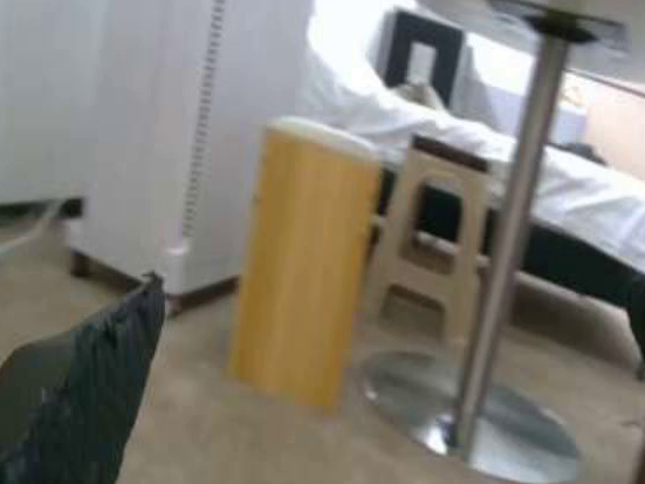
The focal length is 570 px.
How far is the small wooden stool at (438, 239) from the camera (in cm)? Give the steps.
Physical size ≈ 31.6 cm
Opposite edges: (385, 223), (479, 252)
Size in the image = √((479 − 385)² + (252 − 223)²) = 98 px
Depth = focal length × physical size ÷ size in the image = 570 × 31.6 ÷ 98 = 183.8 cm
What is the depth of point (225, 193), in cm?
119.7
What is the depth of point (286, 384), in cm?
99.5
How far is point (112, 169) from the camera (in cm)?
110.7
